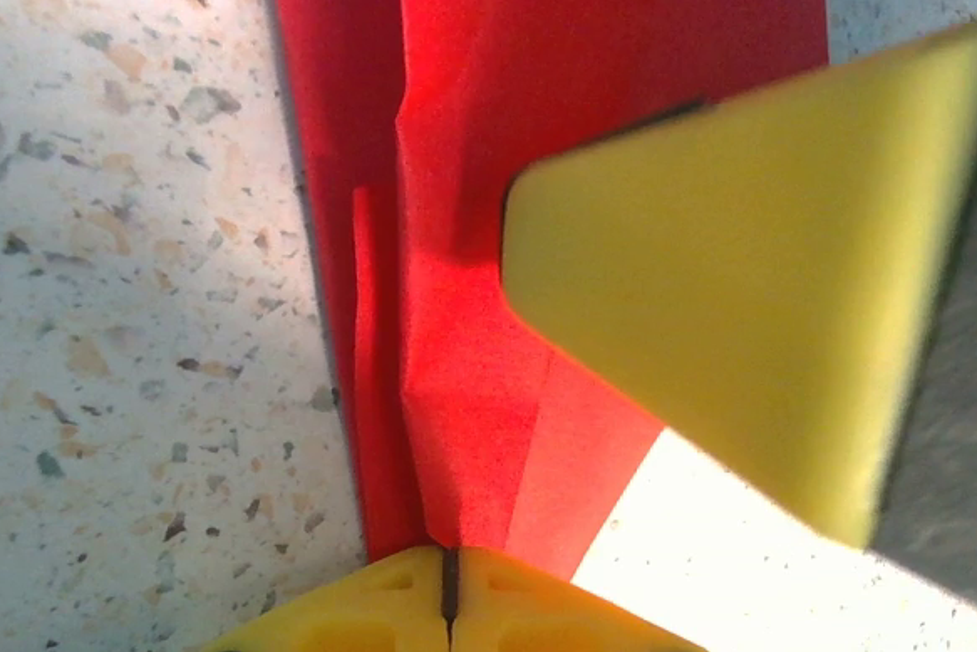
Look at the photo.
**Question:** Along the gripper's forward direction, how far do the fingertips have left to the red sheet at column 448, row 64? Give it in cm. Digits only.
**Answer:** 2.2

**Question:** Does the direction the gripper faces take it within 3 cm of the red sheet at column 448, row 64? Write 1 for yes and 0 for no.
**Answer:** 0

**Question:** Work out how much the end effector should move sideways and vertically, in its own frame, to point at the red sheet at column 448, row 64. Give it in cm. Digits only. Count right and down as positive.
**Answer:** [-0.1, -6.7]

